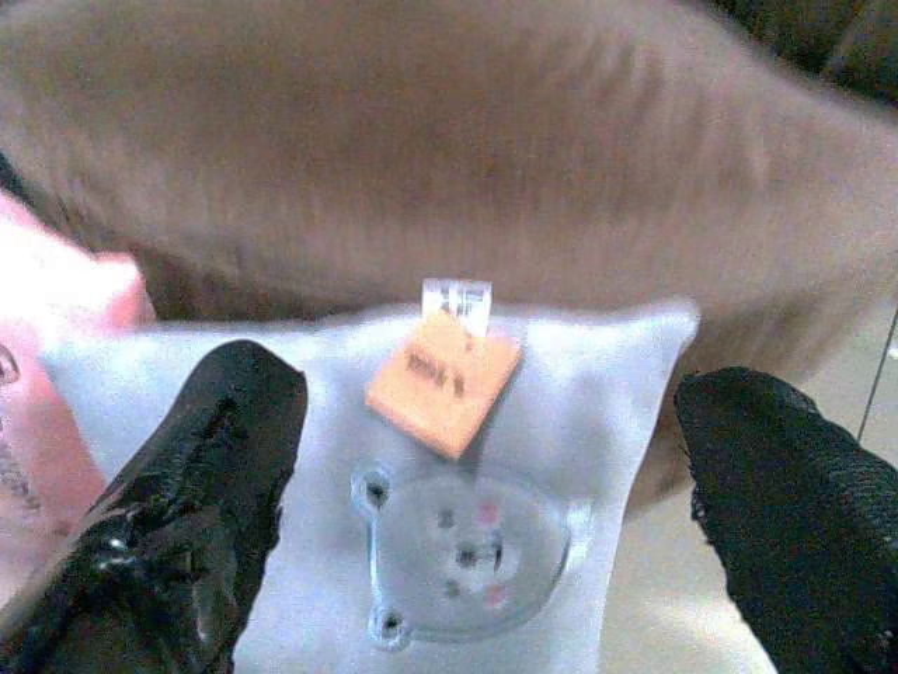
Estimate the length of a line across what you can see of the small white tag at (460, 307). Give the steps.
Actual size ~ 2.7 cm
Edges: (423, 306), (490, 308)
Size in pixels = sqrt((490 - 423)**2 + (308 - 306)**2) = 67 px
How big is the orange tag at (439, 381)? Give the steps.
Actual size ~ 4.4 cm
Edges: (408, 433), (469, 333)
Size in pixels = sqrt((469 - 408)**2 + (433 - 333)**2) = 117 px
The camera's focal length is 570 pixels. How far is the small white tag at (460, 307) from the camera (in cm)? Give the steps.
Depth = focal length * actual size / size in pixels = 570 * 2.7 / 67 = 23.0 cm
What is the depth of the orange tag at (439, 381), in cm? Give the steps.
Depth = focal length * actual size / size in pixels = 570 * 4.4 / 117 = 21.4 cm
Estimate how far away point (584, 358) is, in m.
0.21
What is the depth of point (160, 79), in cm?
33.6
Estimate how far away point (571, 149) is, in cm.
28.4
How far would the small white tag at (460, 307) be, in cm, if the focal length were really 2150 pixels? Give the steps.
Depth = focal length * actual size / size in pixels = 2150 * 2.7 / 67 = 86.6 cm
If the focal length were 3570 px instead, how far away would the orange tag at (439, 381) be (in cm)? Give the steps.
Depth = focal length * actual size / size in pixels = 3570 * 4.4 / 117 = 134.3 cm
